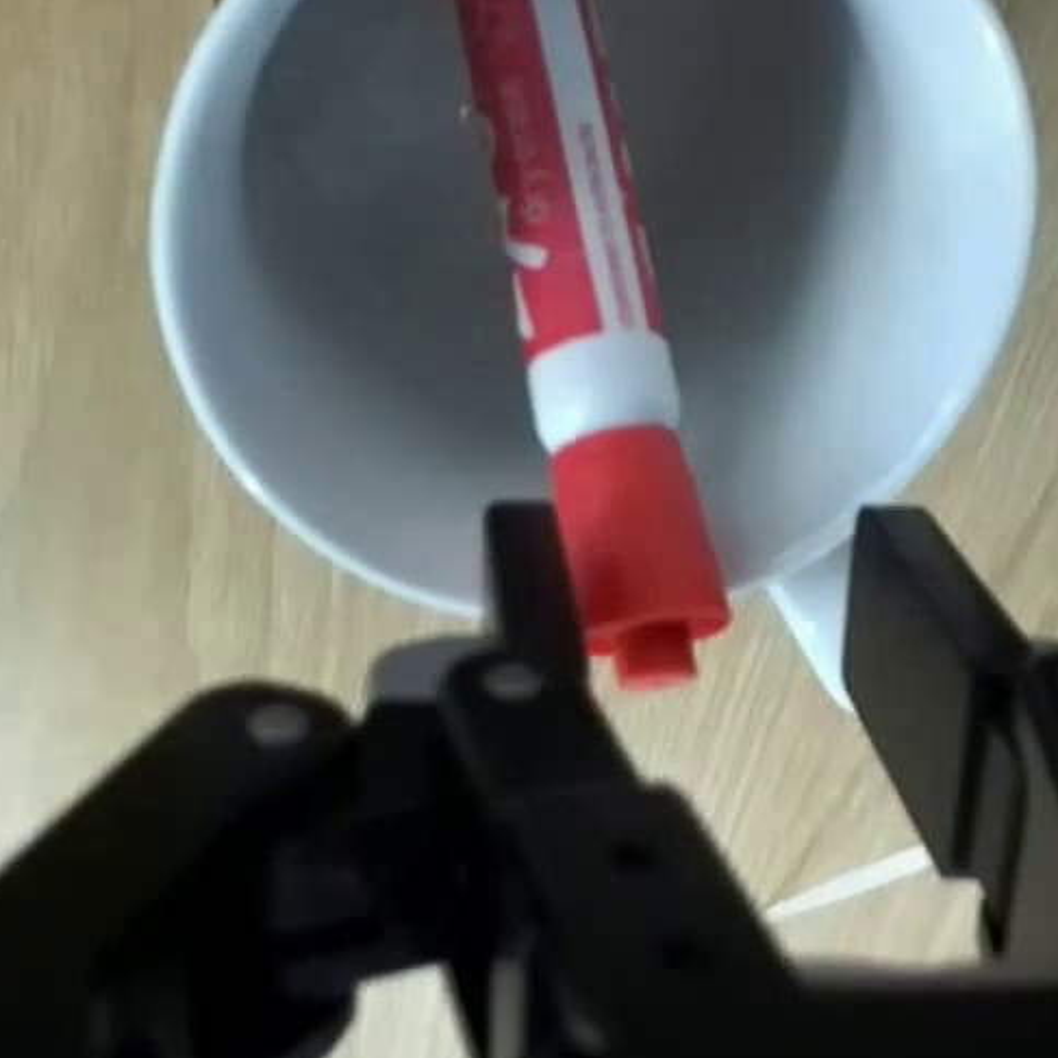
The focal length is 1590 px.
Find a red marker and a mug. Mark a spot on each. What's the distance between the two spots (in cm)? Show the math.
Red marker: at (598, 190), depth: about 18.9 cm
Mug: at (978, 190), depth: about 16.5 cm
Offset in the image plane: about 3.7 cm
Depth offset = 18.9 - 16.5 = 2.4 cm
Total distance = sqrt(offset in the image plane^2 + depth offset^2) = sqrt(3.7^2 + 2.4^2) = 4.4 cm
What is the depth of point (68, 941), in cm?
9.6
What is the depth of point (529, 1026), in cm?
10.0
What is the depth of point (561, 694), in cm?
12.7
